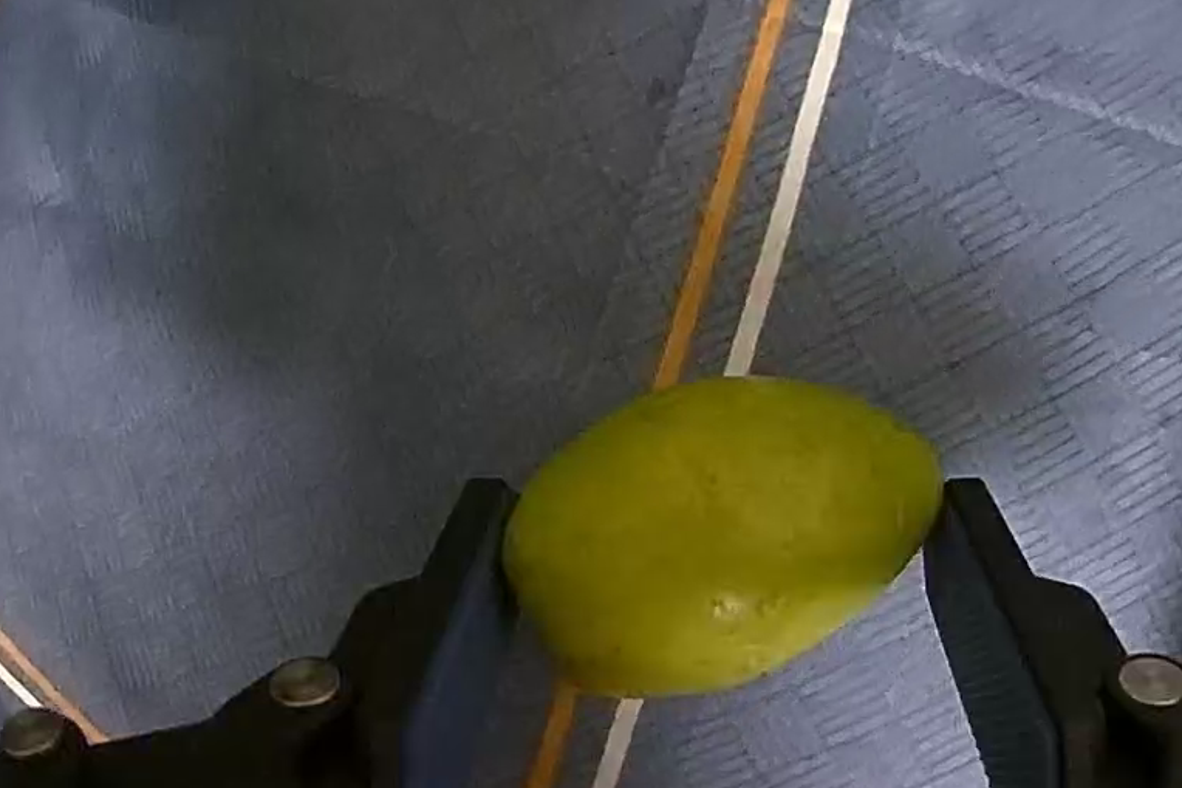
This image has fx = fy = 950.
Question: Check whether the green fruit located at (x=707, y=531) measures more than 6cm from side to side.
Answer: Nope

